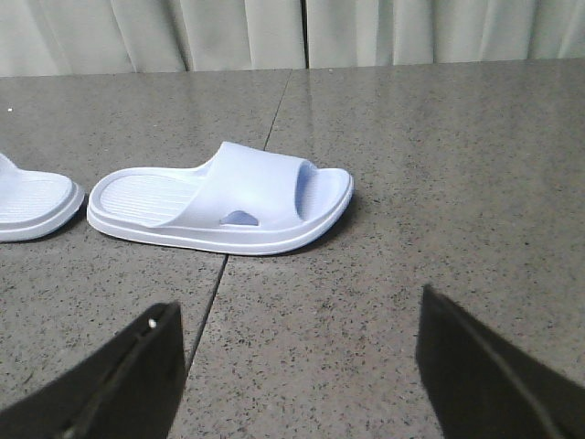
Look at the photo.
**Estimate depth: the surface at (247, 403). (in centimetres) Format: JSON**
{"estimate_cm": 26.5}

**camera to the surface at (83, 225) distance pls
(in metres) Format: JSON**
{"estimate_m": 0.419}

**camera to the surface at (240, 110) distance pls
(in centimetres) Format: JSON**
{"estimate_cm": 60.1}

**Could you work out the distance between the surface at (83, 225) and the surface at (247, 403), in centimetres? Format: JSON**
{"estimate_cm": 24.6}

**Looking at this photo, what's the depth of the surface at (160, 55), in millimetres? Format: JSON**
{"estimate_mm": 725}

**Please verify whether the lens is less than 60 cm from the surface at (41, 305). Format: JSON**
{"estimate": true}

